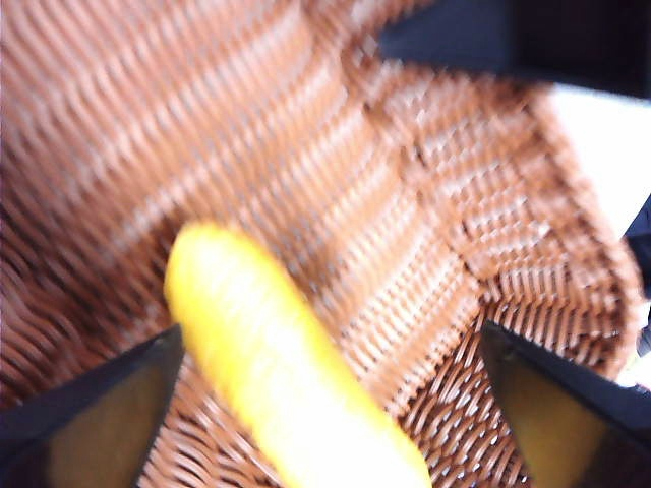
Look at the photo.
[request] What's the distance to the spot at pixel [620, 431] from the camera position? Give it in inches.
[reply] 2.6
[request] Find the distance between the spot at pixel [211, 273] and the camera. Give it in inches.
[reply] 5.7
[request] Next, the distance between the spot at pixel [419, 148] and the spot at pixel [211, 273]. Give it in inches.
[reply] 4.5
[request] Which is further off, the spot at pixel [419, 148] or the spot at pixel [13, 88]?
[reply] spot at pixel [419, 148]
[request] Determine whether the spot at pixel [421, 82] is positioned at a distance of less than 6 inches from the camera. Yes or no?
[reply] no
